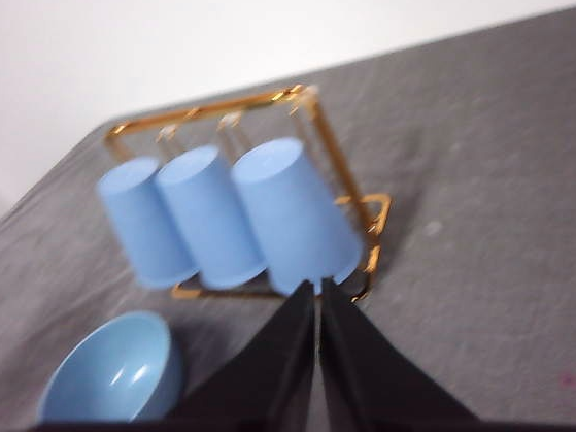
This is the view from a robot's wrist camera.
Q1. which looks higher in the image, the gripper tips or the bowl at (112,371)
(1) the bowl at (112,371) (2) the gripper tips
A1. 2

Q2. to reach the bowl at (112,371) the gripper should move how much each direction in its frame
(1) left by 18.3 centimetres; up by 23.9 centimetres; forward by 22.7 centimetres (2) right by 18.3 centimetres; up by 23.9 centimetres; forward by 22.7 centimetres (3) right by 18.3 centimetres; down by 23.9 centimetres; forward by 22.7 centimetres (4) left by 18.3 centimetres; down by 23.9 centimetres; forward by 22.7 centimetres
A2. 4

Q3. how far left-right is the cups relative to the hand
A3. Left by 1.7 centimetres.

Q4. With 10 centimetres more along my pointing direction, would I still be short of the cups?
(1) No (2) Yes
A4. 2

